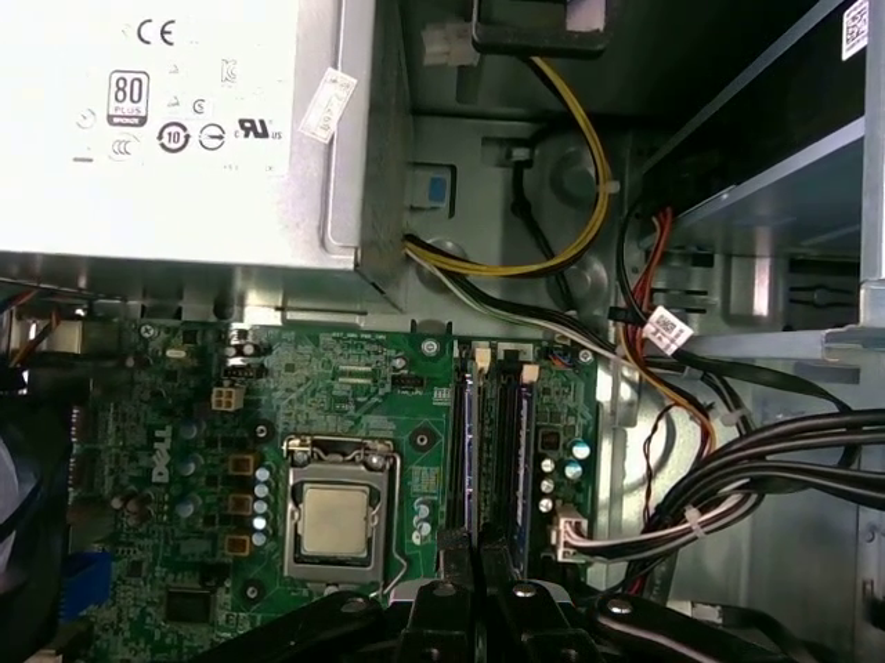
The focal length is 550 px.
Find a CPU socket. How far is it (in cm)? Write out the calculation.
Pixel: (339, 475)
Edges: (288, 511), (387, 511)
Apparent size = 387 - 288 = 99 px
Actual size ≈ 4.5 cm
Distance from the camera = focal length · actual size / apparent size = 550 · 4.5 / 99 = 25.0 cm
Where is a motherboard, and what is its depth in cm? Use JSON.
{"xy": [263, 470], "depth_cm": 24.6}
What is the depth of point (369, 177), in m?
0.124
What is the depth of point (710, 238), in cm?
23.0
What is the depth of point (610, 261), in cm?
26.6
